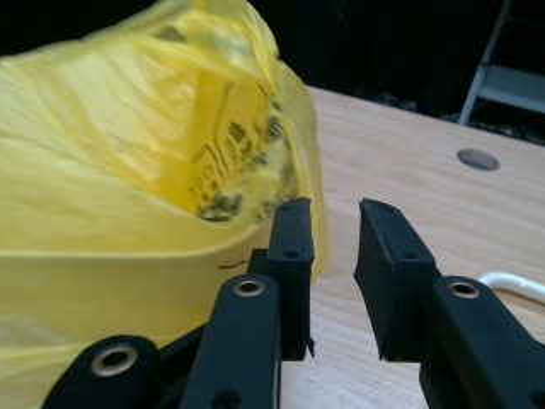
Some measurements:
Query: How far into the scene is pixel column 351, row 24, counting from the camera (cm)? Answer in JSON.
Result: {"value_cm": 167.3}
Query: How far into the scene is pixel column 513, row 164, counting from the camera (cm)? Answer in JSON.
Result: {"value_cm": 41.3}
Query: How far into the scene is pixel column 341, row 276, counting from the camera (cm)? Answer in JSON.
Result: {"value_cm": 28.0}
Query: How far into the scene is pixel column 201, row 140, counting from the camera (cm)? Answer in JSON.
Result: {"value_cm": 22.0}
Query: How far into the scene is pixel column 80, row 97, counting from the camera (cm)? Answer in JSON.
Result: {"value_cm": 20.4}
